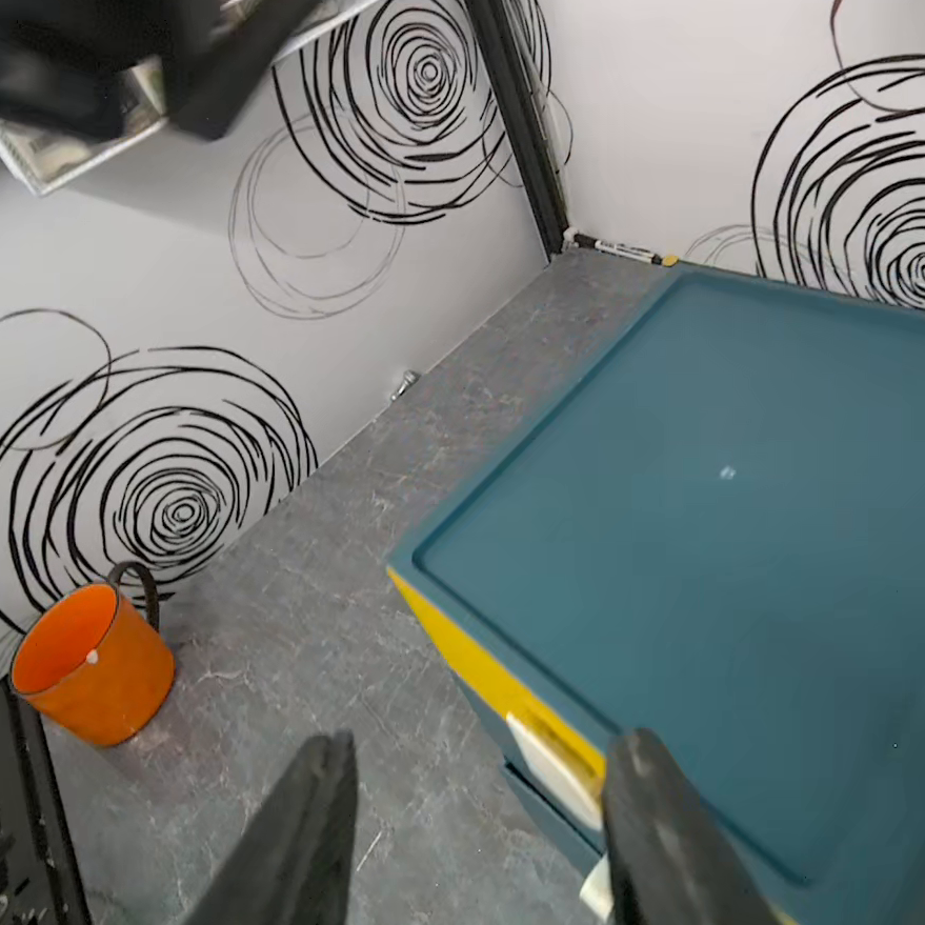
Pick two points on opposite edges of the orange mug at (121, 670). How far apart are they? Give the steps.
Real size ≈ 11.2 cm
Edges: (54, 604), (158, 707)
Size in the image = √((158 − 54)² + (707 − 604)²) = 146 px
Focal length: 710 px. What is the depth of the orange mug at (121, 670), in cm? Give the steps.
Depth = focal length × real size ÷ size in the image = 710 × 11.2 ÷ 146 = 54.5 cm
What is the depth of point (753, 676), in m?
0.200
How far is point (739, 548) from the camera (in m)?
0.232
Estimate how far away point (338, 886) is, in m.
0.087
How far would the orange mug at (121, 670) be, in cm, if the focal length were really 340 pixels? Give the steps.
Depth = focal length × real size ÷ size in the image = 340 × 11.2 ÷ 146 = 26.1 cm
